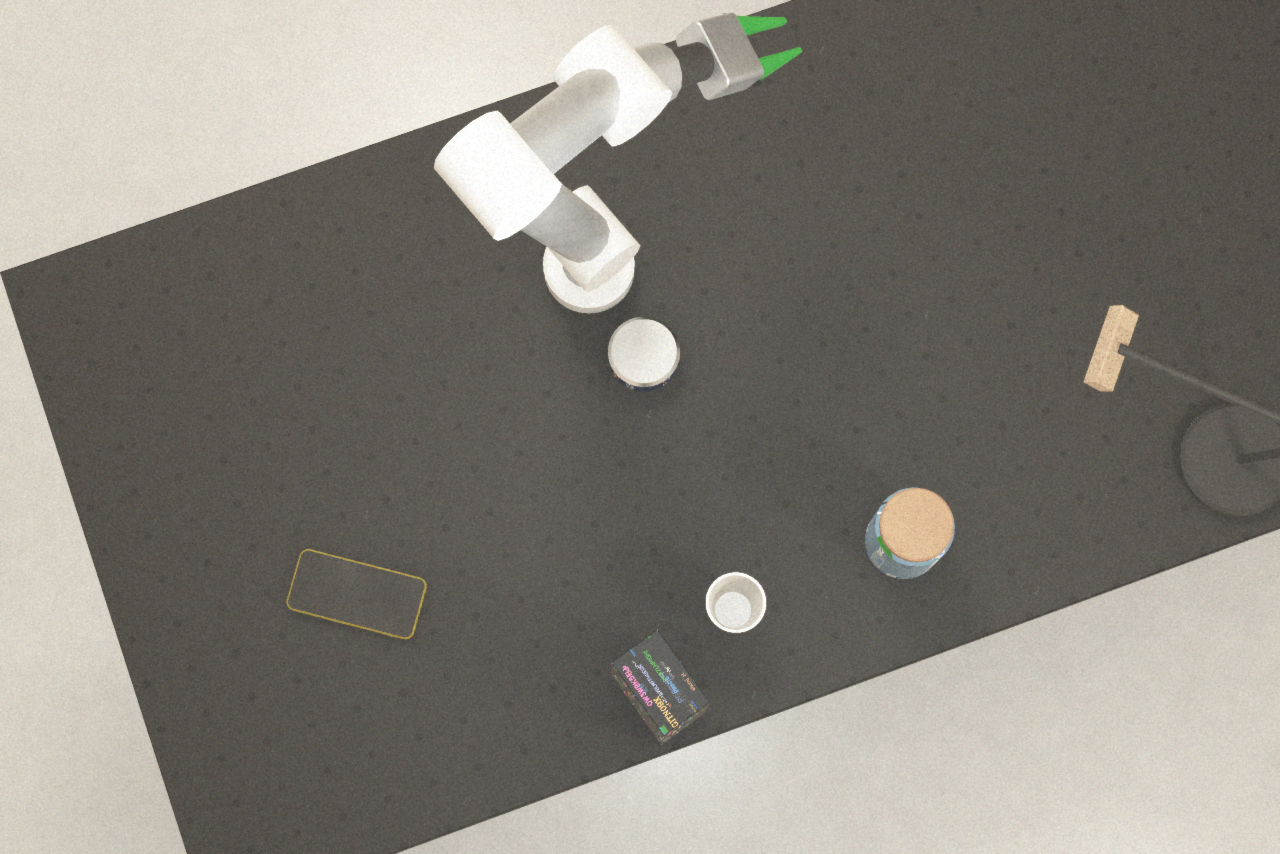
At what distance from the camera does the box at pixel x=659, y=687 appear?
Options: 13.6 ft | 5.0 ft | 3.0 ft | 8.2 ft
8.2 ft
Work out how far the phone at pixel x=356, y=594 is from the camera's viewpoint.
Options: 2.7 ft | 4.9 ft | 8.8 ft | 1.5 ft
8.8 ft
How far are the box at pixel x=659, y=687 and the phone at pixel x=356, y=594 from each other?
Options: 2.1 ft | 0.8 ft | 1.3 ft
1.3 ft
Tell me how far into the scene the jar at pixel x=909, y=533 sits, measured from the camera.
Options: 8.4 ft | 13.4 ft
8.4 ft
